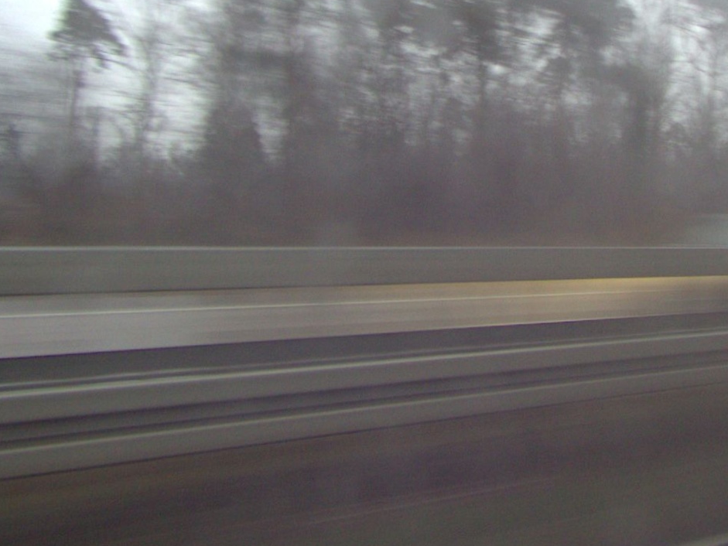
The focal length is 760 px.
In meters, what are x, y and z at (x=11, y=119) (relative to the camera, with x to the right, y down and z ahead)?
(-11.98, -5.11, 27.63)

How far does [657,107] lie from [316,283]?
4166cm

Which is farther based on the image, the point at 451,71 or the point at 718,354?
the point at 451,71

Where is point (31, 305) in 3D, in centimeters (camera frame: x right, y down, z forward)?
(-130, 12, 322)

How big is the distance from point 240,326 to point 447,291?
1.05 metres

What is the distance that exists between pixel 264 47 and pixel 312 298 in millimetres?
30171

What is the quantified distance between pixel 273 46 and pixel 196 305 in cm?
3012

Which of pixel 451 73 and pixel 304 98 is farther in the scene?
pixel 451 73

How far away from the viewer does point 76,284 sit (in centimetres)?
328

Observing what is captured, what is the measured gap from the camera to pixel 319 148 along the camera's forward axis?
34168 millimetres

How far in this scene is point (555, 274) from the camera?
4.25m

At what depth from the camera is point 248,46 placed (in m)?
32.5

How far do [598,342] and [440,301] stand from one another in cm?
92

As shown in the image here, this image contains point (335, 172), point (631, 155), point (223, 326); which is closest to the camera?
point (223, 326)

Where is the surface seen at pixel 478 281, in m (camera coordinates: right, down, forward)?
(0.62, 0.04, 4.03)

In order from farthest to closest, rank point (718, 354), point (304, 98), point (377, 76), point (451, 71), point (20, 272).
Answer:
1. point (377, 76)
2. point (451, 71)
3. point (304, 98)
4. point (718, 354)
5. point (20, 272)

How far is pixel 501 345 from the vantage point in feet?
14.2

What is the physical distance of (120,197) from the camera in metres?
29.0

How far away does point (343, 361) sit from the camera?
13.0 ft

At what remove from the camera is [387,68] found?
52.4 metres

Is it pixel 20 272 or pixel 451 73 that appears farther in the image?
pixel 451 73

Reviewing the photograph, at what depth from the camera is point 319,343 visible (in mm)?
4374

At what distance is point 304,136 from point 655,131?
20419mm
